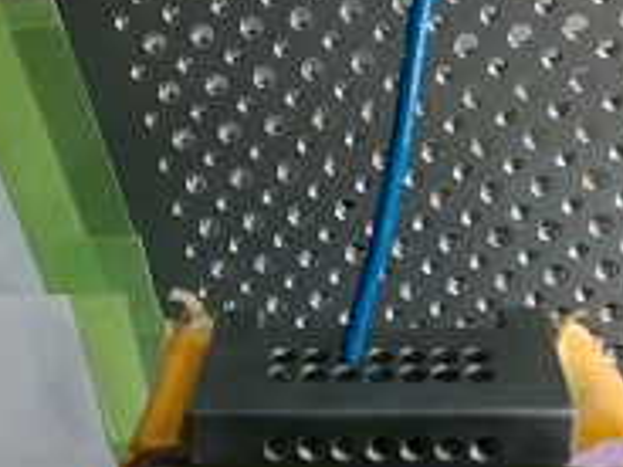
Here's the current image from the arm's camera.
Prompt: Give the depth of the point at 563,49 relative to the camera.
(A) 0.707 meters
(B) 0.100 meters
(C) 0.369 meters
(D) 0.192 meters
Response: (C) 0.369 meters

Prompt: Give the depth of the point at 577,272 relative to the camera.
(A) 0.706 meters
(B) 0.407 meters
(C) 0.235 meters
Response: (B) 0.407 meters

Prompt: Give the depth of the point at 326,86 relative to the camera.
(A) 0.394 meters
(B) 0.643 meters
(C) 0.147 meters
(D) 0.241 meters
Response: (A) 0.394 meters

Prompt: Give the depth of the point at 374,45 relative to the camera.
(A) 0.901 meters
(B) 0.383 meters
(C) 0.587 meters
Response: (B) 0.383 meters

